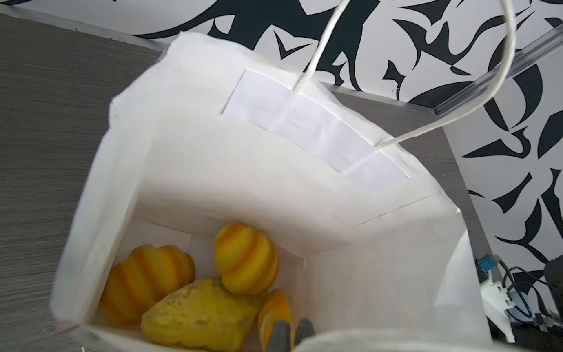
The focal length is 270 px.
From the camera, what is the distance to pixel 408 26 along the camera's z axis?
53.1cm

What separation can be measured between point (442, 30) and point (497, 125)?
339mm

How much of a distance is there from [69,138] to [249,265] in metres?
0.269

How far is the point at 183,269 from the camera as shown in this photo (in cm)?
27.3

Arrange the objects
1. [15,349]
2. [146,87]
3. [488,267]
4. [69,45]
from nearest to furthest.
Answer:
[146,87] → [15,349] → [488,267] → [69,45]

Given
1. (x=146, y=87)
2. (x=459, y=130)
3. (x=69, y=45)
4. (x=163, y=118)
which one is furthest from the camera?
(x=459, y=130)

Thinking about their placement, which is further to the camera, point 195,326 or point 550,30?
point 550,30

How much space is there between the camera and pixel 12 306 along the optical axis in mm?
255

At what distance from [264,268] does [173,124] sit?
0.473 ft

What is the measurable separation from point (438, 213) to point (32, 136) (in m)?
0.419

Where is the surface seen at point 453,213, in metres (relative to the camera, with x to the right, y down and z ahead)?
(0.125, 0.026, 0.195)

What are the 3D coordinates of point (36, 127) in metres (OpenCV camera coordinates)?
(-0.281, -0.052, 0.319)

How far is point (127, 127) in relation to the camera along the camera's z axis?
5.07 inches

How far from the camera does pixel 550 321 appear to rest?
281 millimetres

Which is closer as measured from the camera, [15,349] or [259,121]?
[259,121]

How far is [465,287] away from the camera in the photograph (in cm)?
17.4

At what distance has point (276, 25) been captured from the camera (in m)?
0.472

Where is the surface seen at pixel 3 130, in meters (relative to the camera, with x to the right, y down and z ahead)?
(-0.302, -0.045, 0.302)

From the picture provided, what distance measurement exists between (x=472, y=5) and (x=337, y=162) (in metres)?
0.535

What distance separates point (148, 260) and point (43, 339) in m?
0.117

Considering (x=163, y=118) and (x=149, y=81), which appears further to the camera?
(x=163, y=118)

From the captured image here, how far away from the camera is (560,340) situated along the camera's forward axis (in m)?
0.267

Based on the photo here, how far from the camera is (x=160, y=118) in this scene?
16.3 cm
